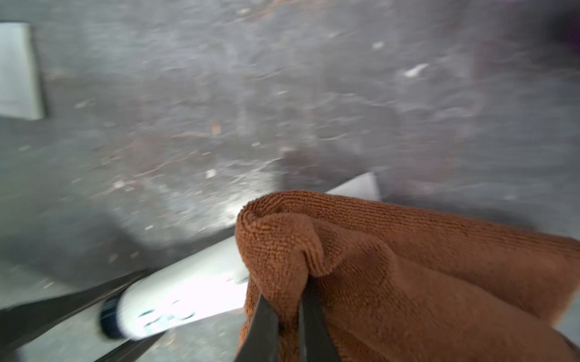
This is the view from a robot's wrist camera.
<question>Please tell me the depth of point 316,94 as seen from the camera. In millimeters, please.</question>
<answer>101 mm</answer>
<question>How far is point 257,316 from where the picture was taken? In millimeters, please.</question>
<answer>70 mm</answer>
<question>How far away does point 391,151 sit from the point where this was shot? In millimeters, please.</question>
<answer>101 mm</answer>
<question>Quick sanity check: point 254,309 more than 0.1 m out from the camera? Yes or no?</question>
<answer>no</answer>
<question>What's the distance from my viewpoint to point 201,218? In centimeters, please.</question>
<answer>12.7 cm</answer>
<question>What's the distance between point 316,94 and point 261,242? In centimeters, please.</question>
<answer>7.0 cm</answer>
